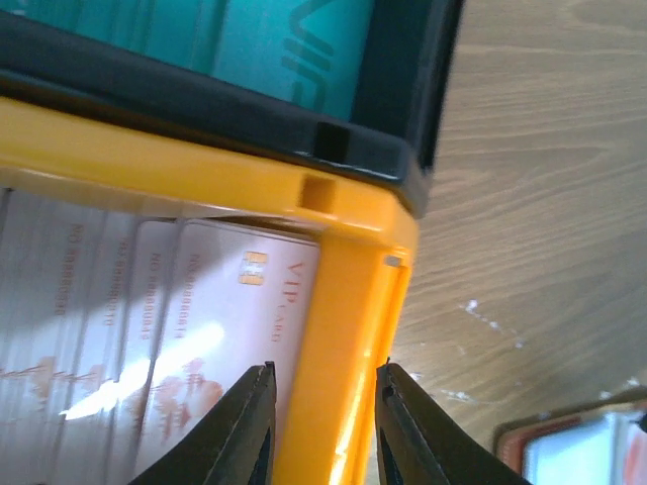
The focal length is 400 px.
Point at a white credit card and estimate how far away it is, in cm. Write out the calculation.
Position in the image: (244, 282)
Edge pixels: (161, 345), (293, 371)
Size in pixels = √((293 - 161)² + (371 - 345)²) = 135 px
Physical size ≈ 4.5 cm
Distance from the camera = focal length · physical size / size in pixels = 400 · 4.5 / 135 = 13.3 cm
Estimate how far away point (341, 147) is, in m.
0.075
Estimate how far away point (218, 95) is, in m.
0.065
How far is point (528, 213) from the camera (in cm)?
19.9
